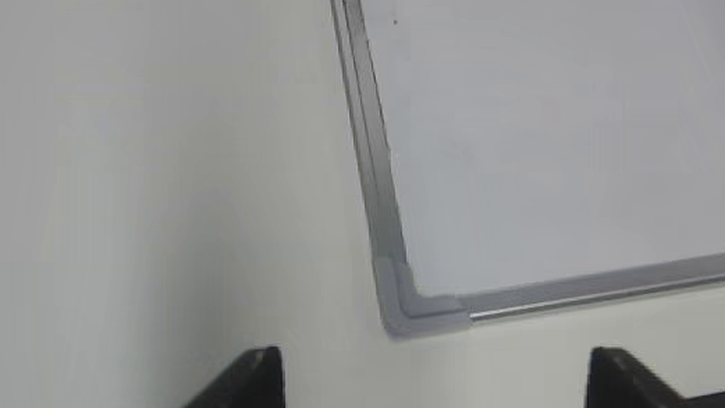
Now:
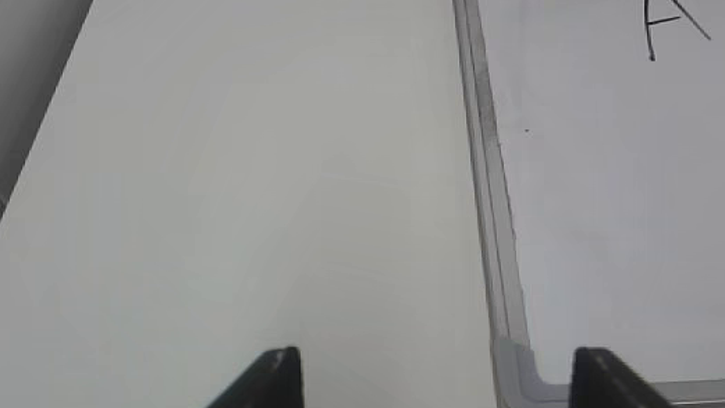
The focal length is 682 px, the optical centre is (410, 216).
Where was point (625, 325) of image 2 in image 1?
[491, 233]
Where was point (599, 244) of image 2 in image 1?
[468, 151]
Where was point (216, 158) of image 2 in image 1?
[59, 73]
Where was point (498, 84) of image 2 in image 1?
out of view
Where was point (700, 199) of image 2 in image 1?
[562, 94]
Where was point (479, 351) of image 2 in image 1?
[361, 271]
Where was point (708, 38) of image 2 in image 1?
out of view
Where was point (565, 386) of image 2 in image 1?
[440, 298]
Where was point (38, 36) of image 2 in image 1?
out of view
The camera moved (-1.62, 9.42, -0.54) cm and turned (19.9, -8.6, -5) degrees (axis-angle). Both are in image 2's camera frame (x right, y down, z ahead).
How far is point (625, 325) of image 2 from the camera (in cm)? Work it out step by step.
Same point in image 1: (491, 233)
Lens distortion: small
Without the rotation = (491, 233) rotated by (-19.9, 8.6, 5) degrees = (596, 500)
Parallax in y = 500 - 325 = 175 px
Pixels from centre = 500 - 216 = 284 px
Depth = (focal length * move down - pixels from centre * move ahead) / parallax = (682 * 9.42 - 284 * (-0.54)) / 175 = (6424.44 - (-153.36)) / 175 = 6577.8 / 175 = 37.6 cm
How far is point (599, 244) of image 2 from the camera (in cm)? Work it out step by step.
Same point in image 1: (468, 151)
Lens distortion: small
Without the rotation = (468, 151) rotated by (-19.9, 8.6, 5) degrees = (573, 404)
Parallax in y = 404 - 244 = 160 px
Pixels from centre = 404 - 216 = 188 px
Depth = (focal length * move down - pixels from centre * move ahead) / parallax = (682 * 9.42 - 188 * (-0.54)) / 160 = (6424.44 - (-101.52)) / 160 = 6525.96 / 160 = 40.8 cm
